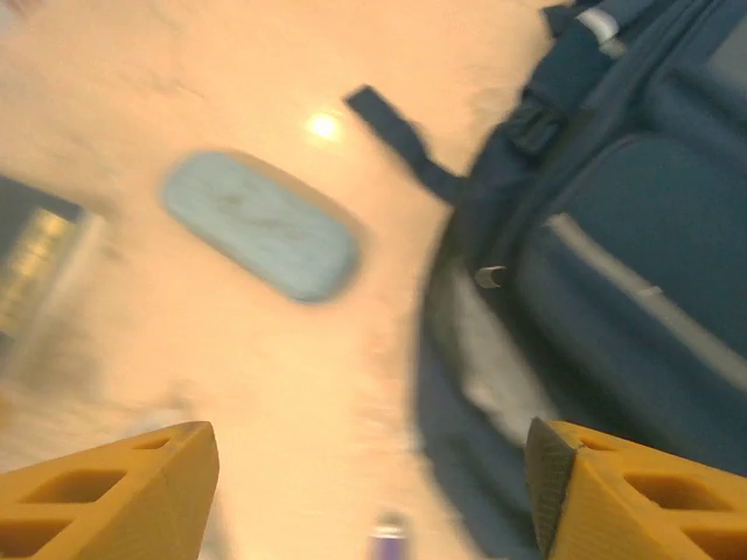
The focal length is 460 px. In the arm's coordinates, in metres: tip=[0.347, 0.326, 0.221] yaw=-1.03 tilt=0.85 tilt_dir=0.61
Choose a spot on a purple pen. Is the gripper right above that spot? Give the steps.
Purple pen: at (390, 533)
Spot straight below the gripper: (400, 454)
Error right in the picture ≈ -0.007 m
Error up in the picture ≈ -0.044 m
Picture right, in the arm's axes = (cos(yaw), sin(yaw)) = (cos(-1.03), sin(-1.03)) = (0.515, -0.857)
Picture up, in the arm's axes = (-sin(yaw), cos(yaw)) = (0.857, 0.515)
Move = error right × picture right + error up × picture up = -0.007 × (0.515, -0.857) + (-0.044) × (0.857, 0.515) = (-0.041, -0.017) m
New position = tip + move = (0.347, 0.326) + (-0.041, -0.017) = (0.306, 0.309) m
Length of the move = √((-0.041)² + (-0.017)²) = 0.044 m
Lined up (within 0.02 m)? 0.044 ≥ 0.02, so no
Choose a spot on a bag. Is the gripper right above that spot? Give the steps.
Bag: at (585, 302)
Spot straight below the gripper: (400, 454)
Error right in the picture ≈ 0.098 m
Error up in the picture ≈ 0.073 m
Picture right, in the arm's axes = (cos(yaw), sin(yaw)) = (cos(-1.03), sin(-1.03)) = (0.515, -0.857)
Picture up, in the arm's axes = (-sin(yaw), cos(yaw)) = (0.857, 0.515)
Move = error right × picture right + error up × picture up = 0.098 × (0.515, -0.857) + 0.073 × (0.857, 0.515) = (0.113, -0.046) m
New position = tip + move = (0.347, 0.326) + (0.113, -0.046) = (0.460, 0.280) m
Length of the move = √(0.113² + (-0.046)²) = 0.122 m
Lined up (within 0.02 m)? 0.122 ≥ 0.02, so no
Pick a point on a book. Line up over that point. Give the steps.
Book: at (50, 233)
Spot straight below the gripper: (400, 454)
Error right in the picture ≈ -0.279 m
Error up in the picture ≈ 0.163 m
Picture right, in the arm's axes = (cos(yaw), sin(yaw)) = (cos(-1.03), sin(-1.03)) = (0.515, -0.857)
Picture up, in the arm's axes = (-sin(yaw), cos(yaw)) = (0.857, 0.515)
Move = error right × picture right + error up × picture up = -0.279 × (0.515, -0.857) + 0.163 × (0.857, 0.515) = (-0.004, 0.323) m
New position = tip + move = (0.347, 0.326) + (-0.004, 0.323) = (0.343, 0.649) m
Length of the move = √((-0.004)² + 0.323²) = 0.323 m
Lined up before moving (within 0.02 m)? 0.323 ≥ 0.02, so no
